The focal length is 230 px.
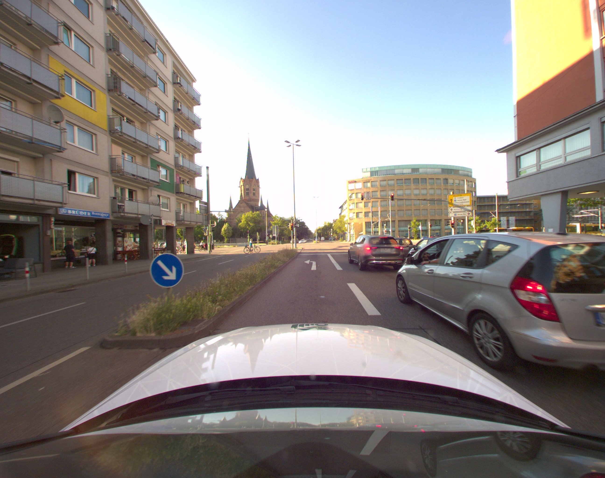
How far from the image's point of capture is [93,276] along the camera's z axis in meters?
10.9

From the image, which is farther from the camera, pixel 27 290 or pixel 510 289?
pixel 27 290

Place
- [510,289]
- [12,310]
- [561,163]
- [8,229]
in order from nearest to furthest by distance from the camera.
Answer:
1. [510,289]
2. [12,310]
3. [8,229]
4. [561,163]

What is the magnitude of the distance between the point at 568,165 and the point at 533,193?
257cm

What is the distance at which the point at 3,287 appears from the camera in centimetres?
845

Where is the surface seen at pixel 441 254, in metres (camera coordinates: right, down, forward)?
(2.24, 0.28, 3.75)

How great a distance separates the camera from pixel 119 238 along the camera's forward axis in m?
19.8

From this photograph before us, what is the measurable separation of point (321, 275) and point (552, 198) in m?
16.9

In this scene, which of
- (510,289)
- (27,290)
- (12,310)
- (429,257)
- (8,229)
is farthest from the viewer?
(8,229)

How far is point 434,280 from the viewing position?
3817 mm

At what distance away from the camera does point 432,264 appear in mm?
3975

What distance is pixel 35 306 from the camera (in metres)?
6.13

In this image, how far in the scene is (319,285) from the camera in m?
7.26

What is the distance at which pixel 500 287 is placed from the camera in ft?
8.37

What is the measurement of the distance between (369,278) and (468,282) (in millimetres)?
5436

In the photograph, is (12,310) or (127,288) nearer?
(12,310)

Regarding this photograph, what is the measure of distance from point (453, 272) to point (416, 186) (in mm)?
83661

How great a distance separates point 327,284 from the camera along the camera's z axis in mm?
7347

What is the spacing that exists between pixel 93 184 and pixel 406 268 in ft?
63.0

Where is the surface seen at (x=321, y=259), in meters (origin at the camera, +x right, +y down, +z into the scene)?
(1.02, 1.51, 15.54)

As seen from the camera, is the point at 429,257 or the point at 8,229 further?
the point at 8,229

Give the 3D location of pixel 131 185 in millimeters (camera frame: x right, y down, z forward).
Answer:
(-13901, -4060, 17929)

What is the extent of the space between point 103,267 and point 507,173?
29.5 m
